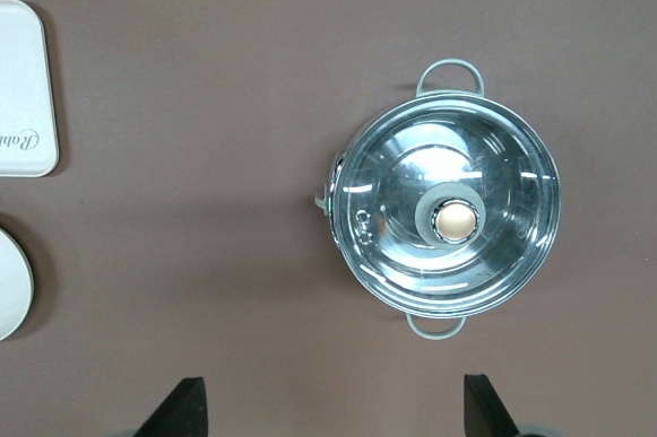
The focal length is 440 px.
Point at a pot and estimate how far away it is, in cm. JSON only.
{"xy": [443, 217], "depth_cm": 41.1}
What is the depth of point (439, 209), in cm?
41.3
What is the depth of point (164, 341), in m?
0.638
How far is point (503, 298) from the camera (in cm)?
48.2
